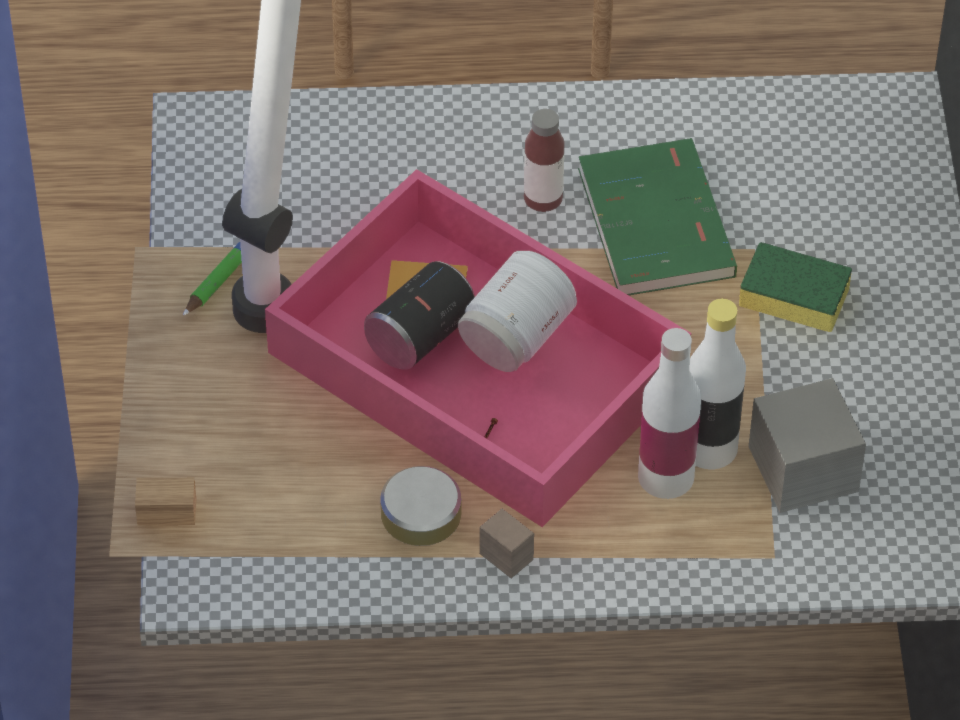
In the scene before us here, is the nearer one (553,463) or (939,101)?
(553,463)

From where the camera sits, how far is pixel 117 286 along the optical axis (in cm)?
484.1

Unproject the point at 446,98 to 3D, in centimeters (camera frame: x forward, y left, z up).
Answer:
(401.1, 3.9, 30.5)

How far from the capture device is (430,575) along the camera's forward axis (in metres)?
3.586

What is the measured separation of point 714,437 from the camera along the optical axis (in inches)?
142.89

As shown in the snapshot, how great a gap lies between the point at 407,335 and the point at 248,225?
0.207 metres

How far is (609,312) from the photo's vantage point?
3752mm

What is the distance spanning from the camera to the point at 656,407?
3.541m

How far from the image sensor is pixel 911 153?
3960 millimetres

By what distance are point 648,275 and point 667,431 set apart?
0.307m

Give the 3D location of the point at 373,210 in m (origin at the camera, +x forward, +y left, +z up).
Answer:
(3.802, 0.118, 0.165)

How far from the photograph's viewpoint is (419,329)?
3.695 m

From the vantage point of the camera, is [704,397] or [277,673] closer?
[704,397]

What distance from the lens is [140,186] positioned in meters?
4.959

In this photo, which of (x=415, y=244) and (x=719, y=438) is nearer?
(x=719, y=438)

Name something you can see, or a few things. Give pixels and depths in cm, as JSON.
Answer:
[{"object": "marker", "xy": [215, 279], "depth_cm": 381.4}]

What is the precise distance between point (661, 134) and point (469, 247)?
0.288 m

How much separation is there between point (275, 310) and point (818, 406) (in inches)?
23.36
